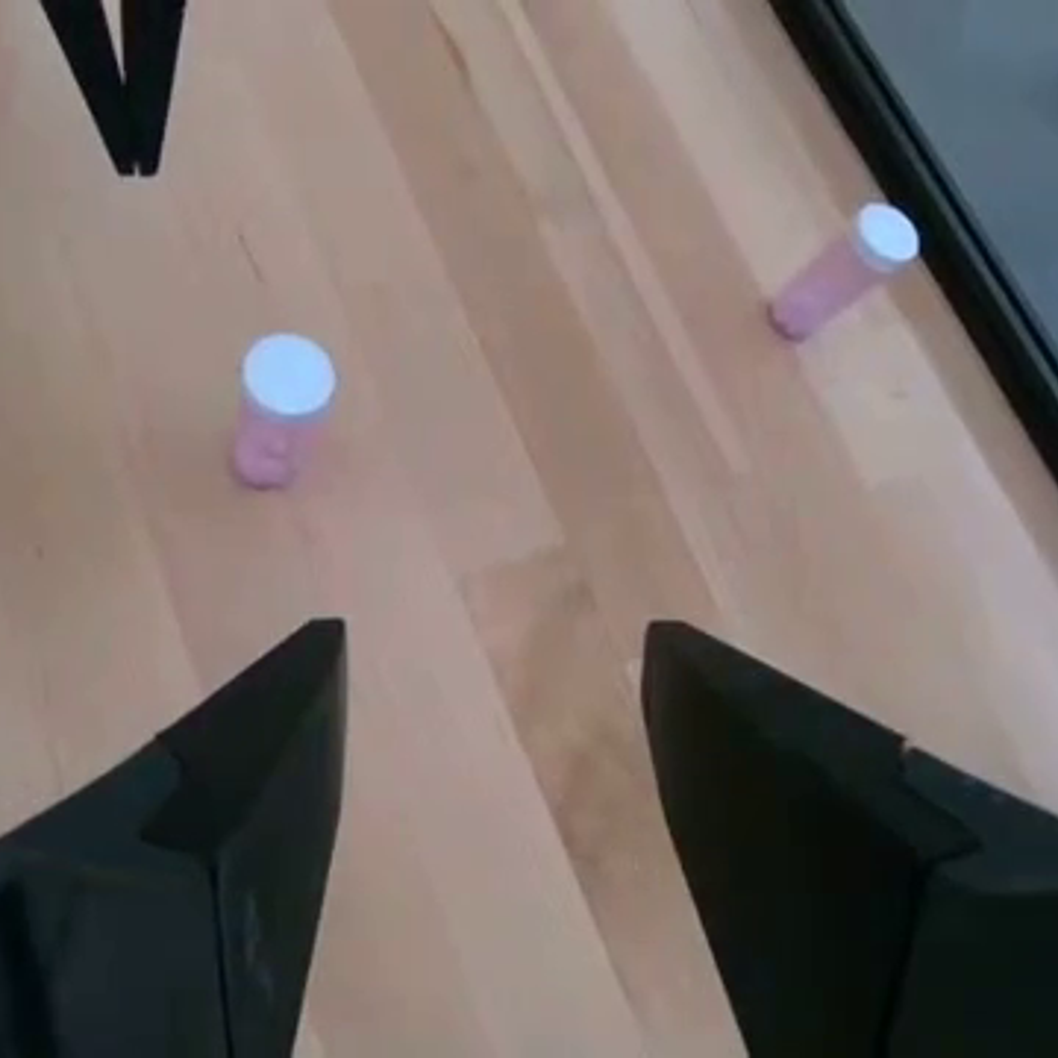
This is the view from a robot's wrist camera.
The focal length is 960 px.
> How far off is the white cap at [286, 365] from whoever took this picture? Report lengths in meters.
Relative to the camera, the white cap at [286, 365] sits at a depth of 0.275 meters.
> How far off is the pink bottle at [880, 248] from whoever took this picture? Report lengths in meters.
Relative to the camera, the pink bottle at [880, 248] sits at a depth of 0.356 meters.
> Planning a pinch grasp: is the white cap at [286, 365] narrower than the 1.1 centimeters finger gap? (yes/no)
no
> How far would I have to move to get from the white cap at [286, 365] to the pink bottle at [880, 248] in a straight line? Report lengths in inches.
The Euclidean distance from the white cap at [286, 365] to the pink bottle at [880, 248] measures 9.3 inches.
